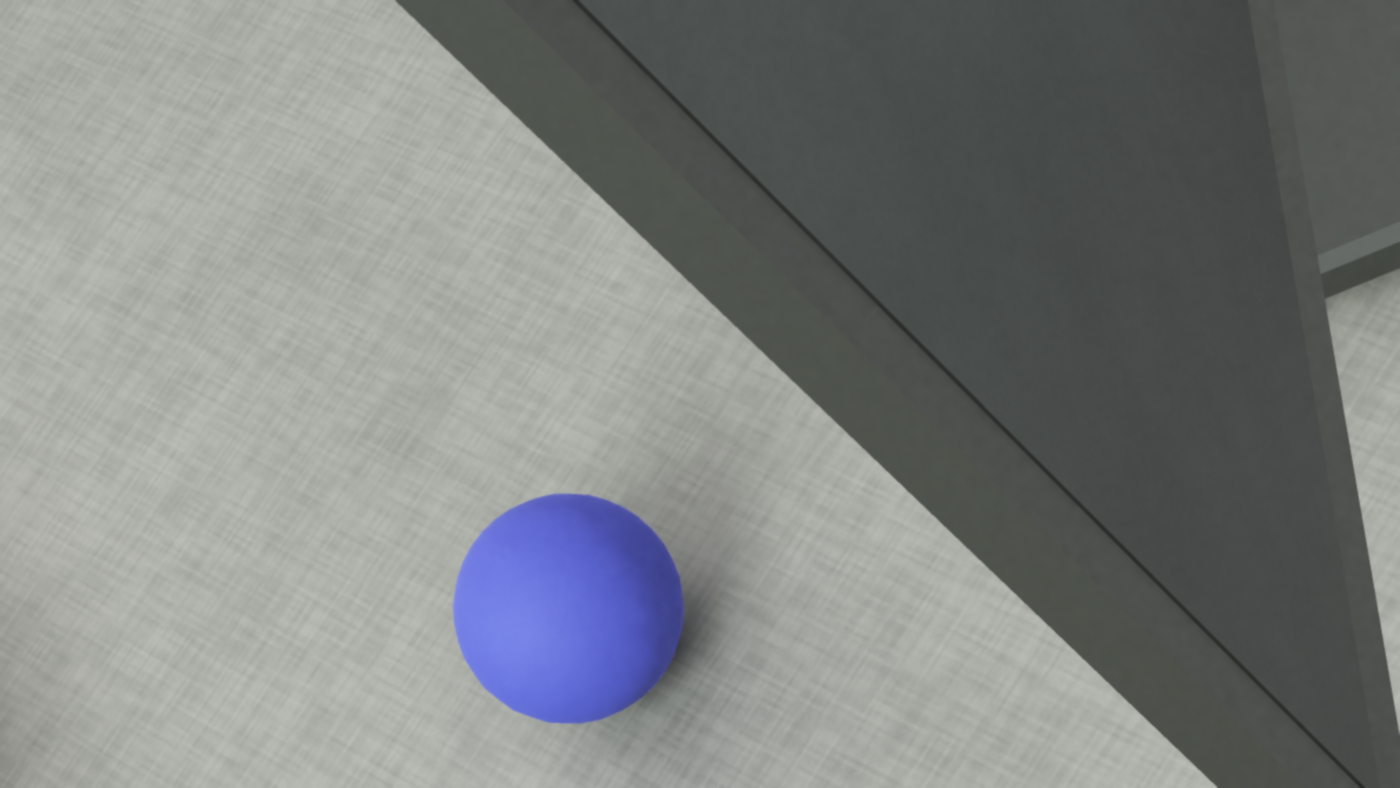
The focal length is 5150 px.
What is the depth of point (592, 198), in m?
0.899
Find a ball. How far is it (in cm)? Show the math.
Position in the image: (568, 608)
Edge pixels: (453, 609), (683, 609)
Apparent size = 683 - 453 = 230 px
Physical size ≈ 3.7 cm
Distance from the camera = focal length × physical size / apparent size = 5150 × 3.7 / 230 = 82.8 cm
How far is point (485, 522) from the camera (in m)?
0.873
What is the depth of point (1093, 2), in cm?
62.3
